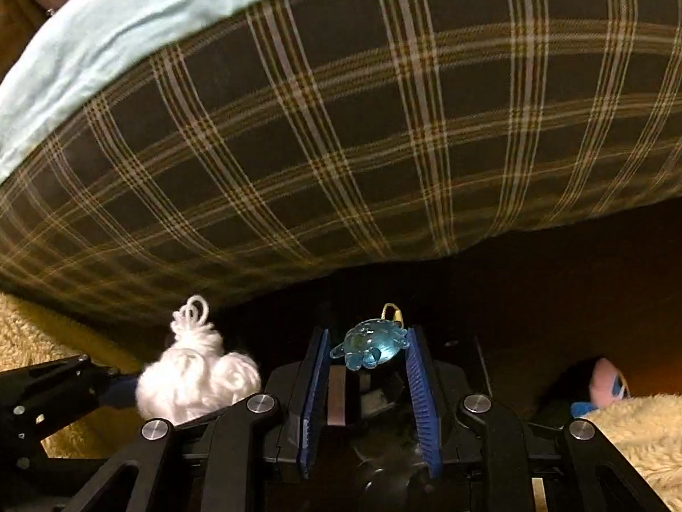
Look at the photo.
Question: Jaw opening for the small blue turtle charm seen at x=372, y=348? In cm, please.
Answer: 1.7 centimeters.

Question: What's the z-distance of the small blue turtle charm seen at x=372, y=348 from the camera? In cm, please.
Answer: 11.8 centimeters.

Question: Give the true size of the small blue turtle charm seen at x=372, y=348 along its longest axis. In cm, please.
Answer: 2.5 centimeters.

